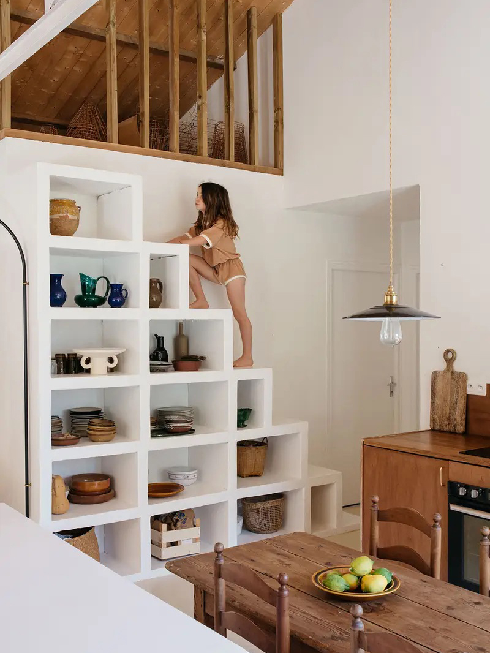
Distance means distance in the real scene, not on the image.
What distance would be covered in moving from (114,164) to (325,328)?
2.20 m

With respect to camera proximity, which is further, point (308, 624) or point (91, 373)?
point (91, 373)

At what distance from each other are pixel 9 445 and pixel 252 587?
8.89 feet

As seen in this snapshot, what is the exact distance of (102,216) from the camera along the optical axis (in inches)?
182

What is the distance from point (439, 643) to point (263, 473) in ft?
10.8

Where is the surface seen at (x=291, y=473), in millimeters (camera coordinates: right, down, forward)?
(329, 1034, 5070)

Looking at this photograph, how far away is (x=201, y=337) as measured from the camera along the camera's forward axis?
488cm

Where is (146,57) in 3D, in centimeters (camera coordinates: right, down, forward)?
(-67, -183, 491)

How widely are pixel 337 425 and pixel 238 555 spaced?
3.43m

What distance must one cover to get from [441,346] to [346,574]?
2371mm

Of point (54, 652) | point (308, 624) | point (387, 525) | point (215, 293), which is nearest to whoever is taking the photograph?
point (54, 652)

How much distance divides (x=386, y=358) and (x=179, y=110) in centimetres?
278

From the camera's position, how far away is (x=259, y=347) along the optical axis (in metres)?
5.50

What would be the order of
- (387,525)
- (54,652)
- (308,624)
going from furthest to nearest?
(387,525), (308,624), (54,652)

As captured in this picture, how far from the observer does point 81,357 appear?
14.5ft

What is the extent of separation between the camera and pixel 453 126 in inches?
170

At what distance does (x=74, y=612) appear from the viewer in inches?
65.4

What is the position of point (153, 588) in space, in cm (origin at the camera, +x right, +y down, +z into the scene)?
(-53, 152, 418)

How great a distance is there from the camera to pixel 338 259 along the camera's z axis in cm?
600

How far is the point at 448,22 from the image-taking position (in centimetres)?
434

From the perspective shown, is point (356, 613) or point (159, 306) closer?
point (356, 613)

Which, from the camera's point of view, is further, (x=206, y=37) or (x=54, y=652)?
(x=206, y=37)

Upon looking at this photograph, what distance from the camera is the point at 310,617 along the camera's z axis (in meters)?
2.09
